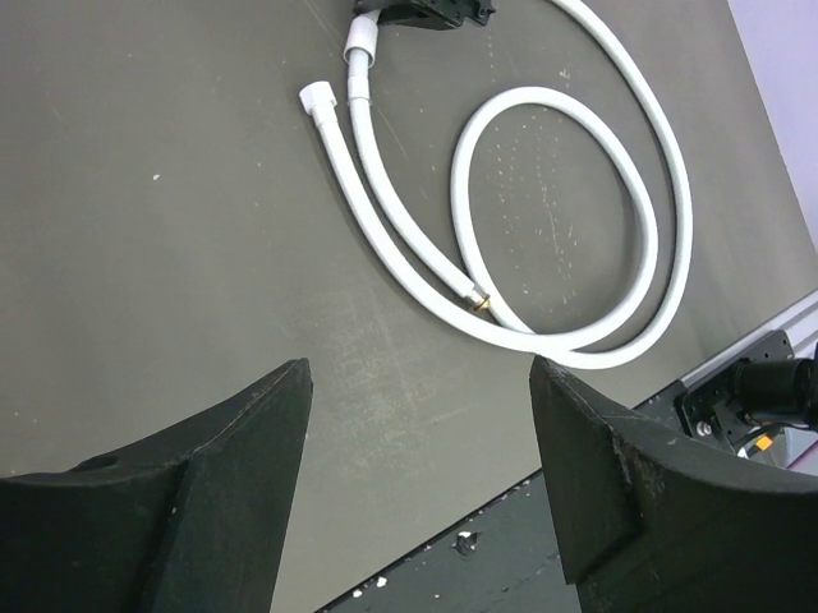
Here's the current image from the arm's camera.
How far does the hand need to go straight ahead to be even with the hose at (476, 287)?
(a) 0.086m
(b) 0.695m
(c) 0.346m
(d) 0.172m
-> (d)
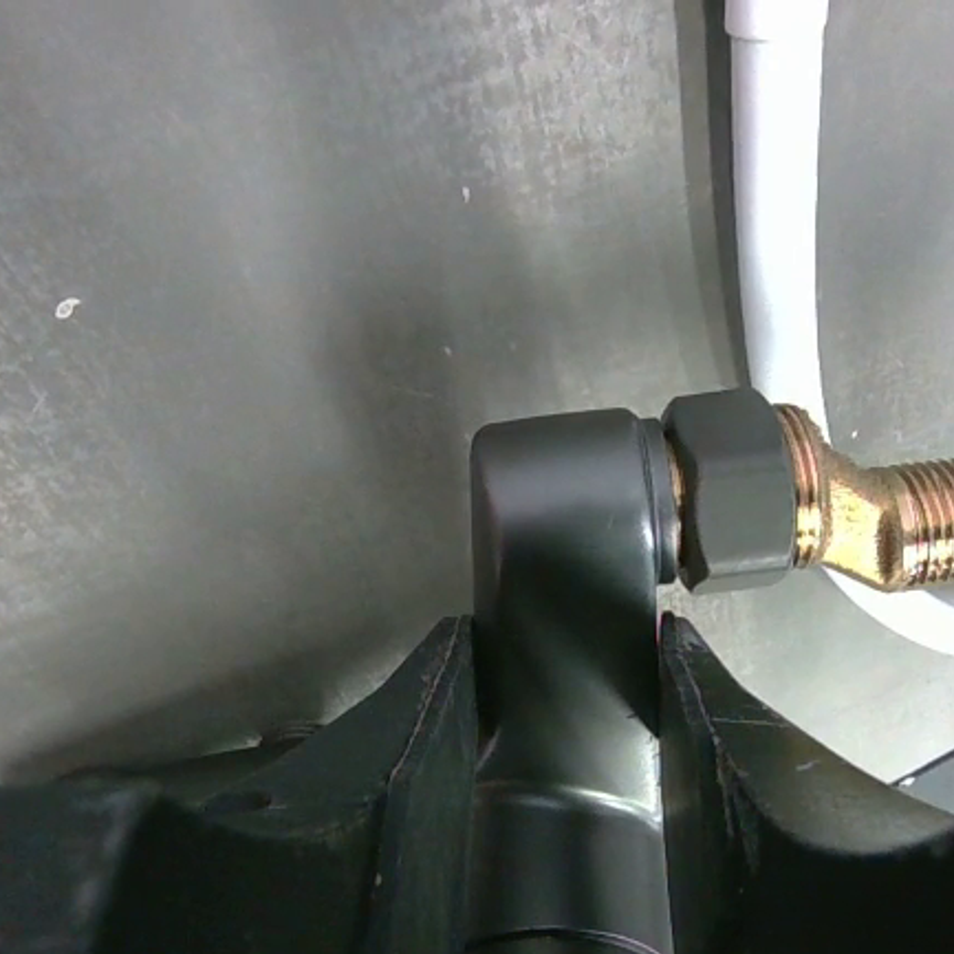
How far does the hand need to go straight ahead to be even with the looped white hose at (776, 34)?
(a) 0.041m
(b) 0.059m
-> (b)
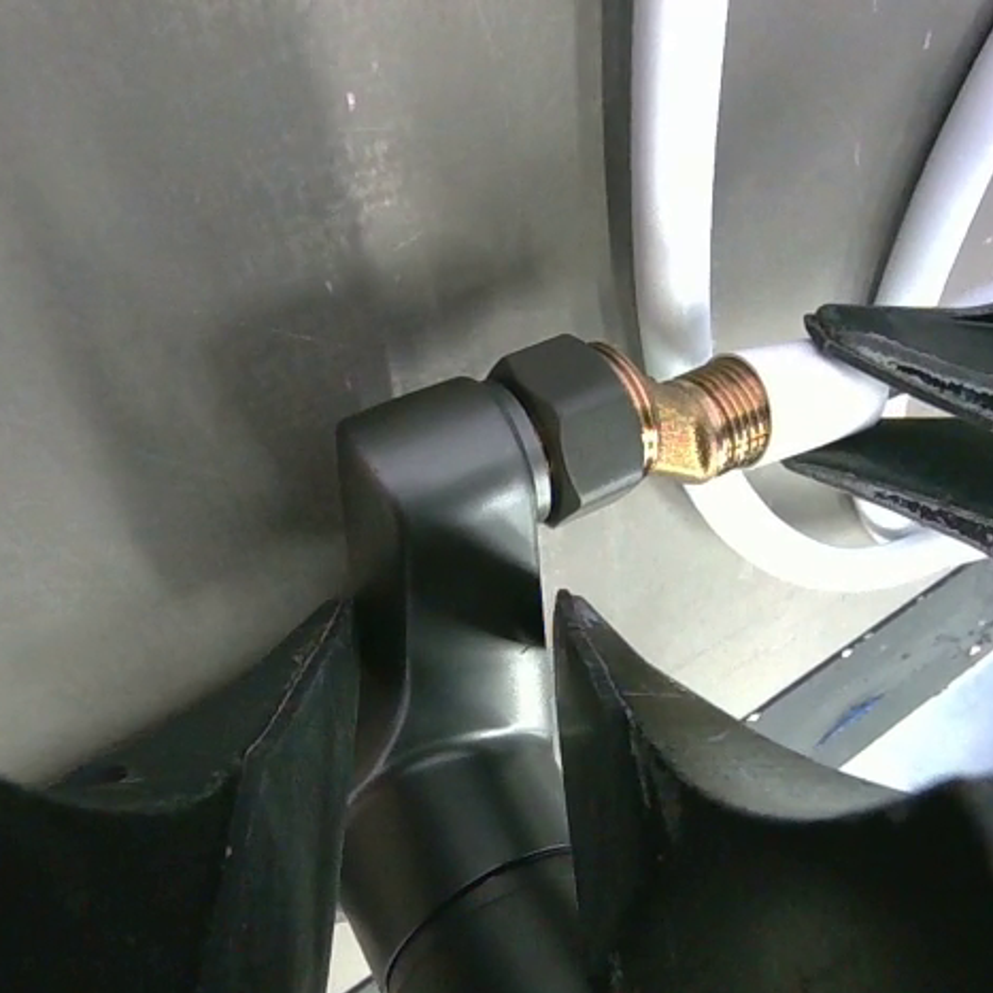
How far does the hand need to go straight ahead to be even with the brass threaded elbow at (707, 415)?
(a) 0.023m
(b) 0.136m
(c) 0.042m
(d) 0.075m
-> (a)
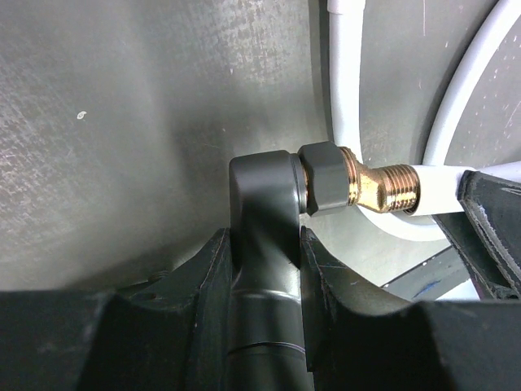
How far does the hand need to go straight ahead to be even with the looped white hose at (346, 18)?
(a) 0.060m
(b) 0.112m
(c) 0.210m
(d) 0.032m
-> (a)
